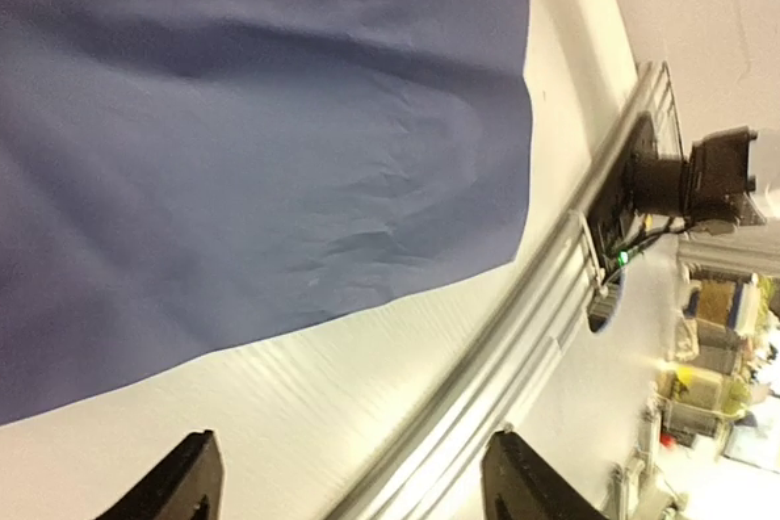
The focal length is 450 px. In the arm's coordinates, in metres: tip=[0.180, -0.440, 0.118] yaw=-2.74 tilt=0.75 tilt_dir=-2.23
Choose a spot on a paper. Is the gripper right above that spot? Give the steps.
Paper: at (212, 118)
Going straight down, the gripper lands at: (195, 329)
Gap right in the picture ≈ 0.009 m
Gap up in the picture ≈ 0.088 m
Picture right, in the arm's axes = (cos(yaw), sin(yaw)) = (cos(-2.74), sin(-2.74)) = (-0.920, -0.391)
Picture up, in the arm's axes = (-sin(yaw), cos(yaw)) = (0.391, -0.920)
Move = gap right · picture right + gap up · picture up = 0.009 · (-0.920, -0.391) + 0.088 · (0.391, -0.920) = (0.026, -0.084) m
Goal = tip + move = (0.180, -0.440) + (0.026, -0.084) = (0.206, -0.524) m
Distance to move = √(0.026² + (-0.084)²) = 0.088 m
Lined up (within 0.02 m)? 0.088 ≥ 0.02, so no
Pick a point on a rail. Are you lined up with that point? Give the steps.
Rail: at (527, 314)
Going straight down, the gripper lands at: (195, 329)
Gap right in the picture ≈ 0.236 m
Gap up in the picture ≈ -0.036 m (measured parallel to the ground, though from here the point appears above the landing spot)
Picture right, in the arm's axes = (cos(yaw), sin(yaw)) = (cos(-2.74), sin(-2.74)) = (-0.920, -0.391)
Picture up, in the arm's axes = (-sin(yaw), cos(yaw)) = (0.391, -0.920)
Move = gap right · picture right + gap up · picture up = 0.236 · (-0.920, -0.391) + (-0.036) · (0.391, -0.920) = (-0.231, -0.059) m
Goal = tip + move = (0.180, -0.440) + (-0.231, -0.059) = (-0.051, -0.499) m
Distance to move = √((-0.231)² + (-0.059)²) = 0.238 m
Lined up (within 0.02 m)? 0.238 ≥ 0.02, so no
